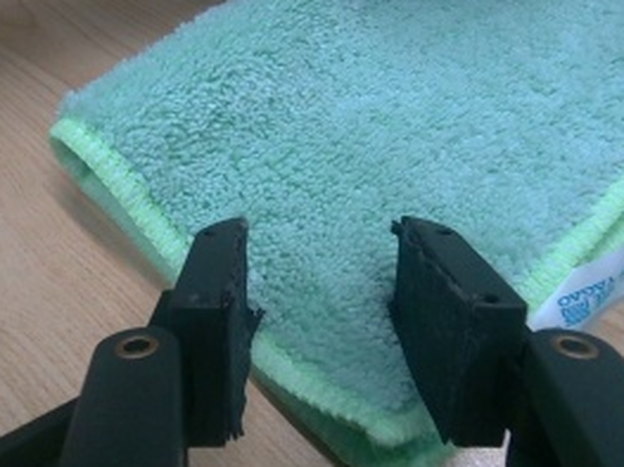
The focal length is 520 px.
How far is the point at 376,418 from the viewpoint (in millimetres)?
83

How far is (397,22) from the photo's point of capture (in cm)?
15.3

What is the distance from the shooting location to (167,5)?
0.604 feet

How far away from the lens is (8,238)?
0.129 metres

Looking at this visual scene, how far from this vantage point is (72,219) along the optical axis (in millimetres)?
132

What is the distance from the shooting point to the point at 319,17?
5.73 inches

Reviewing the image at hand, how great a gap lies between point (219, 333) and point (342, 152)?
0.207 feet

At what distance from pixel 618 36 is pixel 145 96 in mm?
128

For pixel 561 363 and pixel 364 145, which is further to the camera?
pixel 364 145

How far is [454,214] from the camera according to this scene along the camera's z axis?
108 mm

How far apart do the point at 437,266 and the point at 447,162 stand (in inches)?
1.76

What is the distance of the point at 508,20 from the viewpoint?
15.5cm

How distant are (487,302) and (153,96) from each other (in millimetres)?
82

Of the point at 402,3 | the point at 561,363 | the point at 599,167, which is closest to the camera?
the point at 561,363

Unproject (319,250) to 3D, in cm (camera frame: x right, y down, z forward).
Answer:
(0.1, 0.3, 10.1)

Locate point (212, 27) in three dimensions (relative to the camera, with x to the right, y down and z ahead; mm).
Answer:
(-26, -54, 133)

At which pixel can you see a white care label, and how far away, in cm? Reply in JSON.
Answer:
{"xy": [596, 288], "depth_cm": 10.0}

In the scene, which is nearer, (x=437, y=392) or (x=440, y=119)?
(x=437, y=392)
